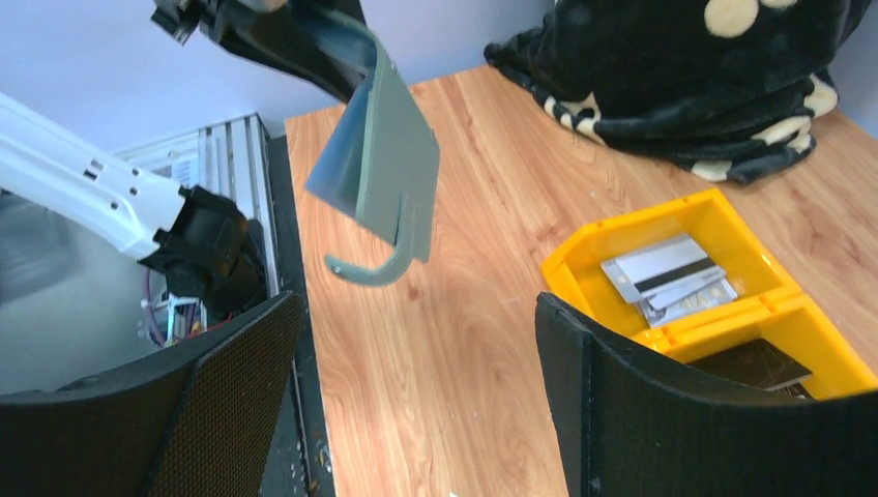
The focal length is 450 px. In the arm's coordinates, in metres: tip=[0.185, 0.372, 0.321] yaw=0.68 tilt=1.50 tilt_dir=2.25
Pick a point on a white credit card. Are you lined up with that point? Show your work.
White credit card: pixel (669, 264)
Going straight down, the gripper lands at: (453, 467)
Error right in the image ≈ 0.223 m
Error up in the image ≈ 0.176 m
Image right, in the arm's axes = (cos(yaw), sin(yaw)) = (cos(0.68), sin(0.68)) = (0.778, 0.629)
Image up, in the arm's axes = (-sin(yaw), cos(yaw)) = (-0.629, 0.778)
Move = error right × image right + error up × image up = 0.223 × (0.778, 0.629) + 0.176 × (-0.629, 0.778) = (0.063, 0.277) m
New position = tip + move = (0.185, 0.372) + (0.063, 0.277) = (0.248, 0.649) m
Distance to move = √(0.063² + 0.277²) = 0.284 m
Lined up (within 0.02 m)? 0.284 ≥ 0.02, so no
